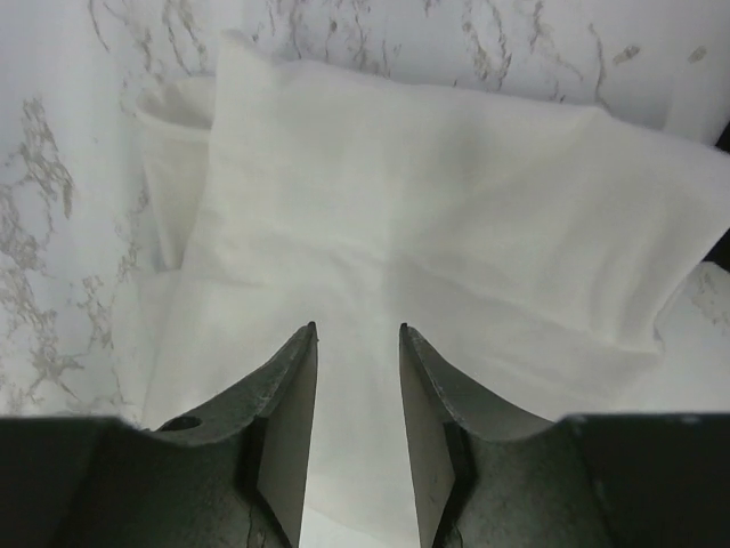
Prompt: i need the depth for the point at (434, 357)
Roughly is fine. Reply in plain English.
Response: Somewhere near 11 cm.

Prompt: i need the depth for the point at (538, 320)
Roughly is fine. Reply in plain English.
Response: Somewhere near 20 cm.

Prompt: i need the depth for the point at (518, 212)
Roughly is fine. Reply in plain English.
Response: Somewhere near 19 cm.

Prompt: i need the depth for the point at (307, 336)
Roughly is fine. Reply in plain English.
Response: Somewhere near 13 cm.

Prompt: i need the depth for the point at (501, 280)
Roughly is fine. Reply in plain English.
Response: Somewhere near 20 cm.

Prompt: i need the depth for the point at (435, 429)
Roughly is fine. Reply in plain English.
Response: Somewhere near 8 cm.

